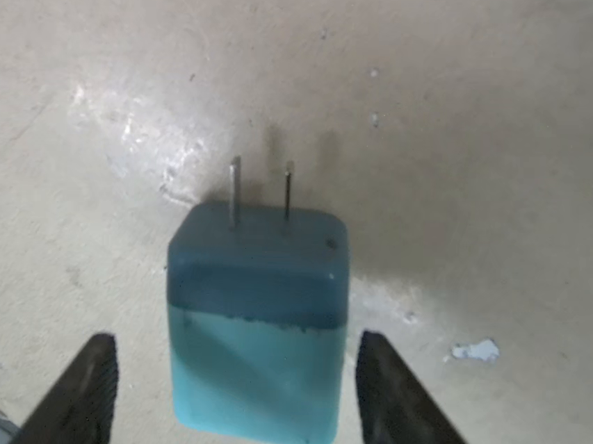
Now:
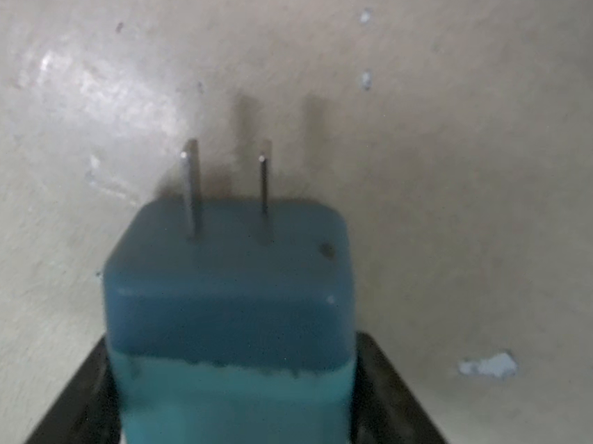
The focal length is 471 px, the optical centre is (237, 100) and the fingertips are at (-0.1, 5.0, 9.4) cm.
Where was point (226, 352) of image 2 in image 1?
[254, 310]
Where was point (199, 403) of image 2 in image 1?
[232, 349]
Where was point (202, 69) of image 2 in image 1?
[252, 109]
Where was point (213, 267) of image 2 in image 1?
[247, 248]
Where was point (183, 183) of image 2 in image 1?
[229, 188]
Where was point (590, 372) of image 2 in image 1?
[559, 358]
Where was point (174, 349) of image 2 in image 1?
[216, 306]
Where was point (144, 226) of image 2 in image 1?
[198, 219]
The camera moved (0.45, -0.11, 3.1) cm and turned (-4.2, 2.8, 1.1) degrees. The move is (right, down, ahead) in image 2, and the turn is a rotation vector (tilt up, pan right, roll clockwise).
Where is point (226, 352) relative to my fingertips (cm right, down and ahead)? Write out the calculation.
Match in image 1: (254, 310)
Lens distortion: small
With the camera's turn undone = (254, 310) rotated by (4.2, -2.8, -1.1) degrees = (234, 270)
Shift in y = 270 - 352 = -82 px
Pixels from centre = 270 - 100 = 170 px
Depth = (focal length · move down - pixels from centre · move ahead) / shift = (471 · (-0.11) - 170 · 3.1) / (-82) = (-51.81 - 527) / (-82) = -578.81 / (-82) = 7.1 cm
Right of the camera ≈ -0.2 cm
Down from the camera ≈ 3.5 cm
Offset = (right, down, depth) - fingertips = (-0.2, 3.5, 7.1) - (-0.1, 5.0, 9.4) = (-0.1, -1.5, -2.3) cm
Is that point where the fingertips would close? no
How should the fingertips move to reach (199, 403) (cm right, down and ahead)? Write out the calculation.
Match in image 1: (232, 349)
Lens distortion: small
With the camera's turn undone = (232, 349) rotated by (4.2, -2.8, -1.1) degrees = (214, 307)
Shift in y = 307 - 403 = -96 px
Pixels from centre = 307 - 100 = 207 px
Depth = (focal length · move down - pixels from centre · move ahead) / shift = (471 · (-0.11) - 207 · 3.1) / (-96) = (-51.81 - 641.7) / (-96) = -693.51 / (-96) = 7.2 cm
Right of the camera ≈ -0.6 cm
Down from the camera ≈ 4.4 cm
Offset = (right, down, depth) - fingertips = (-0.6, 4.4, 7.2) - (-0.1, 5.0, 9.4) = (-0.5, -0.6, -2.2) cm
Is that point where the fingertips would close? maybe
